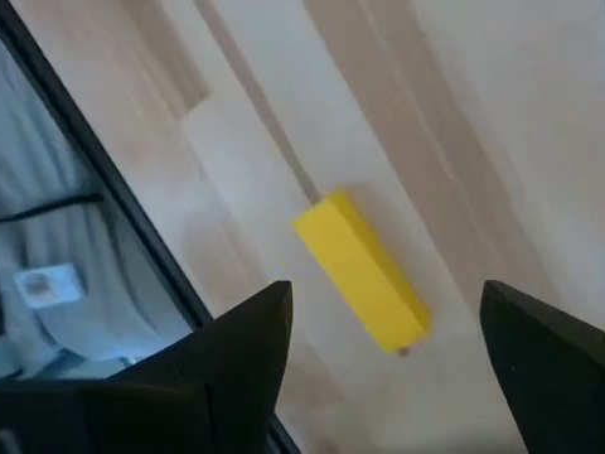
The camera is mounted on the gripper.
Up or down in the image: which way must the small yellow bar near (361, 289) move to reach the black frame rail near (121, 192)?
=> Up.
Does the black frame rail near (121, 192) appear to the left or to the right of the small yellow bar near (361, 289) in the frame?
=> Left.
